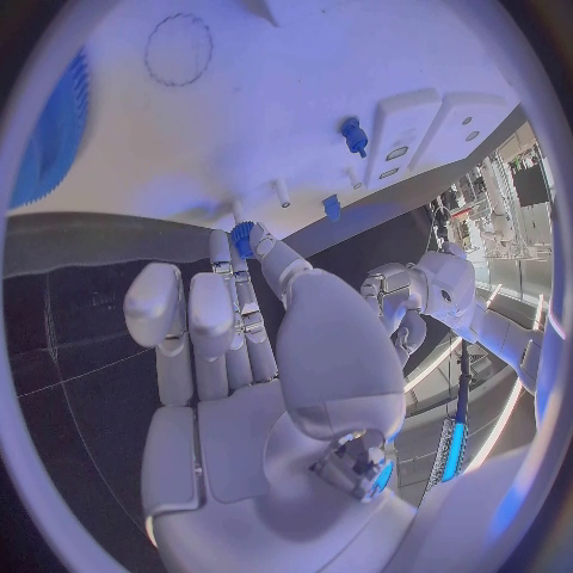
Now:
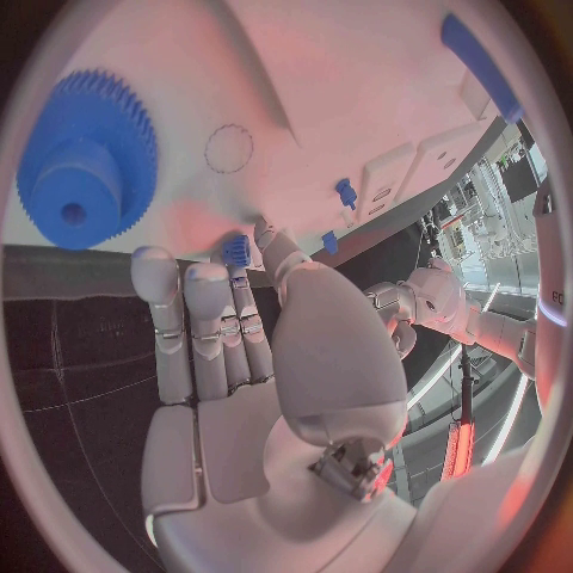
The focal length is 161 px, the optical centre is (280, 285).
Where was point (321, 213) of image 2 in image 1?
[322, 165]
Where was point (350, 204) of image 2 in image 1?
[359, 151]
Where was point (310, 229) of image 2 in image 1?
[309, 188]
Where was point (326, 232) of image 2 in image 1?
[328, 195]
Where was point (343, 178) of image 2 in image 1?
[350, 116]
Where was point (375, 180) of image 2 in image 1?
[391, 128]
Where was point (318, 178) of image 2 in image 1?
[316, 108]
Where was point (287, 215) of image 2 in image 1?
[276, 161]
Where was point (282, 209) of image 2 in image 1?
[268, 151]
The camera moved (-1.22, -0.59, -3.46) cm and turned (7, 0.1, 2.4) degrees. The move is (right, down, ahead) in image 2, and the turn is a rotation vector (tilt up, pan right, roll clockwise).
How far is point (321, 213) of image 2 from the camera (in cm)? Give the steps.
Same point in image 1: (322, 165)
Lens distortion: too large to triangulate
Depth by eye: about 17.0 cm
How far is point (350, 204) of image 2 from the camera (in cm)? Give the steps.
Same point in image 1: (359, 151)
Lens distortion: too large to triangulate
Depth by eye: about 13.0 cm
